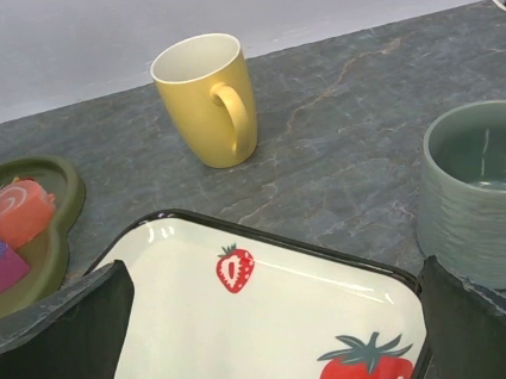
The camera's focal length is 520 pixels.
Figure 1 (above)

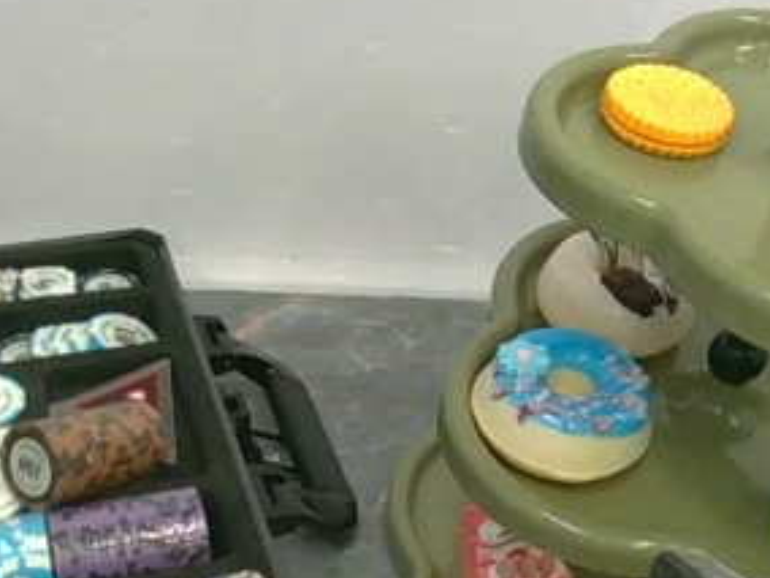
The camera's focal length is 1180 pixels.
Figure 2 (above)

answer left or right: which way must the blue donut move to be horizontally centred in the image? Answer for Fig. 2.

left

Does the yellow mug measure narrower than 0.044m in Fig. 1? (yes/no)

no

